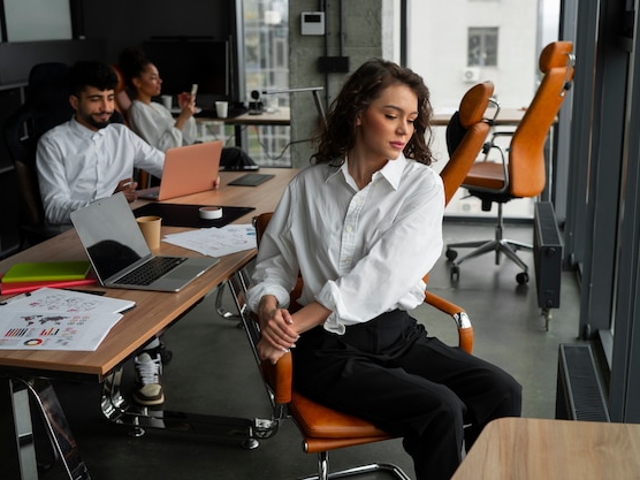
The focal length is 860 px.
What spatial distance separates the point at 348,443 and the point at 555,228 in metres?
2.57

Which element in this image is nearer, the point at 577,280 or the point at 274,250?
the point at 274,250

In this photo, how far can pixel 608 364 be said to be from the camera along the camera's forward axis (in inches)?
138

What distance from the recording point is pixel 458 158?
11.8ft

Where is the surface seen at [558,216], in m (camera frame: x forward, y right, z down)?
(5.73, 1.59, -0.15)

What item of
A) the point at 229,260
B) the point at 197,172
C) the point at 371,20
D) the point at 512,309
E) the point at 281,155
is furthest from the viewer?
the point at 281,155

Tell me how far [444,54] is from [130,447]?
386 cm

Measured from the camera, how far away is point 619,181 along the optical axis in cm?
354

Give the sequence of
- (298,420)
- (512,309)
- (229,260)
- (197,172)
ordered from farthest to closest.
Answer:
(512,309) → (197,172) → (229,260) → (298,420)

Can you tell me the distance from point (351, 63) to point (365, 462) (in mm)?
3013

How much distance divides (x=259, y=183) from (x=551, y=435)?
248cm

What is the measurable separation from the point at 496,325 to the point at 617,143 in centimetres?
103

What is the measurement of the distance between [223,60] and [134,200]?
127 inches

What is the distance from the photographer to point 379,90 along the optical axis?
233 centimetres

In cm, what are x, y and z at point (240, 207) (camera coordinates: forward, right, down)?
(326, -30, -12)

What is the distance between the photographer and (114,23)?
676 cm

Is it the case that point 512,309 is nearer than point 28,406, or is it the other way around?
point 28,406

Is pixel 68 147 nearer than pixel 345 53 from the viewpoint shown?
Yes

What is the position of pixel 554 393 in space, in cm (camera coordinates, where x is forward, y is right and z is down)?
(331, 90, 59)

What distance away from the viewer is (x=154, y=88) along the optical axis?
5065 millimetres

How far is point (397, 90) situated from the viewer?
2.33m

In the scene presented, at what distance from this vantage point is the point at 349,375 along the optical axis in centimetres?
216

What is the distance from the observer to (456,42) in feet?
19.1
